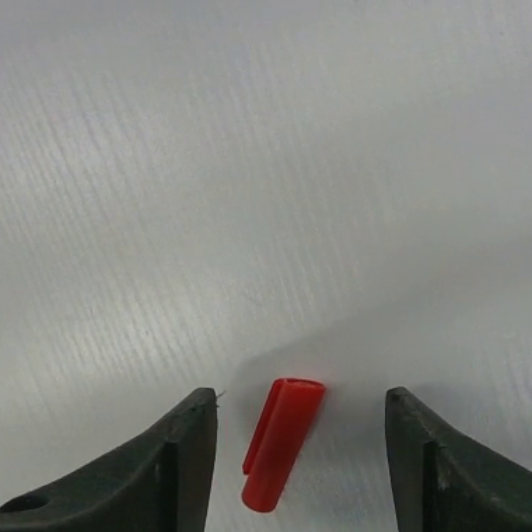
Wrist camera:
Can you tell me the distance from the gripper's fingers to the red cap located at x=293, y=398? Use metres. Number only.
0.003

